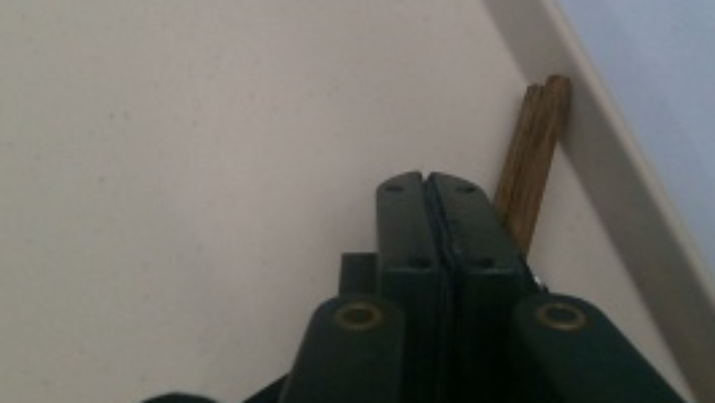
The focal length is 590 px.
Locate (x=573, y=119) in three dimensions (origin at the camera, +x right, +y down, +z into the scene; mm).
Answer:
(42, -16, 111)

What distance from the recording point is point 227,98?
0.122 metres

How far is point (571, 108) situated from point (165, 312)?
8.7 centimetres

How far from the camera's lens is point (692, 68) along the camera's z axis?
0.123 m

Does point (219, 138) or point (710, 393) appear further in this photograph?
point (219, 138)

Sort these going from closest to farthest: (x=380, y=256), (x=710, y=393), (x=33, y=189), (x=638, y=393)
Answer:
1. (x=638, y=393)
2. (x=380, y=256)
3. (x=710, y=393)
4. (x=33, y=189)

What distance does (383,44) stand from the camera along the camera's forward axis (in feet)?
0.405

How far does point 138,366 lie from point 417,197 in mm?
61

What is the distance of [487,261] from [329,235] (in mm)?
44

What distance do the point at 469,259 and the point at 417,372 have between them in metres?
0.016

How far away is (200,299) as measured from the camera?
4.40 inches

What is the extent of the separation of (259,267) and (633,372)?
7.1 centimetres

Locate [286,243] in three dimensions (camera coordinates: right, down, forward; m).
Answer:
(-0.014, 0.008, 0.114)

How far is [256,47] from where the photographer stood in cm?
12.5

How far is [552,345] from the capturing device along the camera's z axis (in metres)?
0.065

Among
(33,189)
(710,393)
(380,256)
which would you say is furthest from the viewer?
(33,189)

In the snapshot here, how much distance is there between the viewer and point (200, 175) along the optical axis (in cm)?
11.8

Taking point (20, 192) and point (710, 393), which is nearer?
point (710, 393)

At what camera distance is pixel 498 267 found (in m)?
0.074

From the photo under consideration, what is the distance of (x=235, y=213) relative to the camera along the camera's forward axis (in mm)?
116

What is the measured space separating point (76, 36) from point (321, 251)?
2.85 inches

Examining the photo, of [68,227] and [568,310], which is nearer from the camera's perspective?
[568,310]

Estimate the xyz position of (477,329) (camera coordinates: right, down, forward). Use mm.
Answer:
(16, 16, 76)
